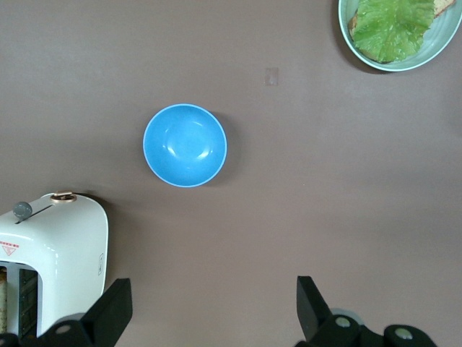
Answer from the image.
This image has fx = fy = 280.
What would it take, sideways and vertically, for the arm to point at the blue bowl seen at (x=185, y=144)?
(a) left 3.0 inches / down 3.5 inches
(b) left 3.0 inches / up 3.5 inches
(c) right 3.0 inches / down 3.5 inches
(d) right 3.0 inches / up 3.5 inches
b
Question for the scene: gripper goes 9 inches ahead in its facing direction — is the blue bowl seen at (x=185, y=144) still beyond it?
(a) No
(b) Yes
b
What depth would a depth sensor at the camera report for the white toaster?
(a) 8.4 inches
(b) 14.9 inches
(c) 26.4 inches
b
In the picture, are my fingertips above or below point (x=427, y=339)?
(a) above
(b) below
a
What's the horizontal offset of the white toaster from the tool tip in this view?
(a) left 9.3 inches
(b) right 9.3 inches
a
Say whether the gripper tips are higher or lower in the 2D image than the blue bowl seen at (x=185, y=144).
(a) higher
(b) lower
b
